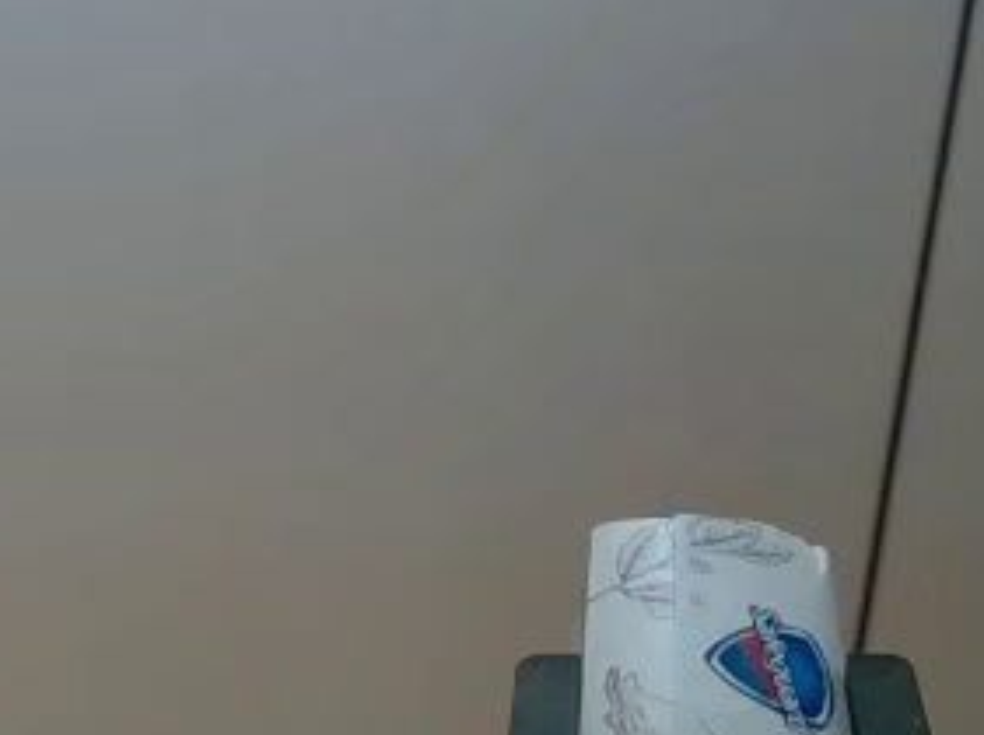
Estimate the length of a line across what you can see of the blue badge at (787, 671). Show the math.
Physical size ≈ 1.4 cm
Edges: (731, 633), (832, 702)
Size in pixels = √((832 - 731)² + (702 - 633)²) = 122 px
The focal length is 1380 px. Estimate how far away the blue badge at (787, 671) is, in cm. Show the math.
Distance = focal length · physical size / size in pixels = 1380 · 1.4 / 122 = 15.8 cm
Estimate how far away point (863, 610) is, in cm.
47.5
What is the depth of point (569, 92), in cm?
45.1
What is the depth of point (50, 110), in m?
0.438
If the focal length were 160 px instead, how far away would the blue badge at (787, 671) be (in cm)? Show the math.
Distance = focal length · physical size / size in pixels = 160 · 1.4 / 122 = 1.8 cm
